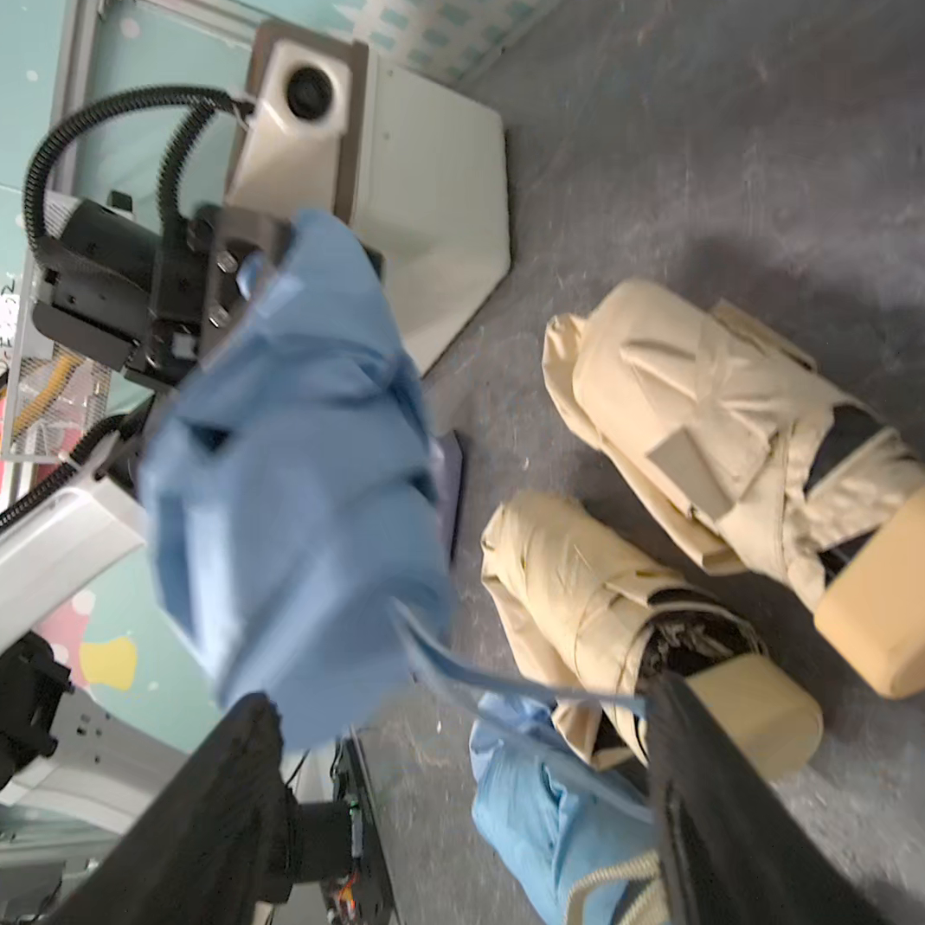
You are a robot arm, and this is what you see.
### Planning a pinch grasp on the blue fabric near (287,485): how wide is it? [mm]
61mm

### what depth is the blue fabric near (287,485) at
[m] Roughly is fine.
0.11m

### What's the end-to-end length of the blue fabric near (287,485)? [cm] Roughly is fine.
10cm

